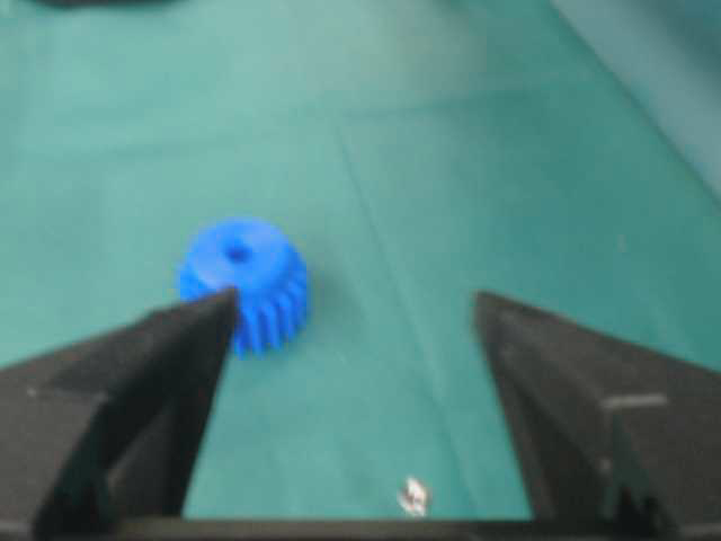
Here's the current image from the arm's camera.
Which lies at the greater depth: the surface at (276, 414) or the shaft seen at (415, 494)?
surface at (276, 414)

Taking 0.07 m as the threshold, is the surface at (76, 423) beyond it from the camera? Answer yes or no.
yes

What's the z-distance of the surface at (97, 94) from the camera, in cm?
53.2

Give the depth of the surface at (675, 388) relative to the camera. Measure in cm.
9.8

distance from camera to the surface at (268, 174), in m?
0.472

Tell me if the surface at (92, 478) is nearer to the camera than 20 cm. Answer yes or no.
yes

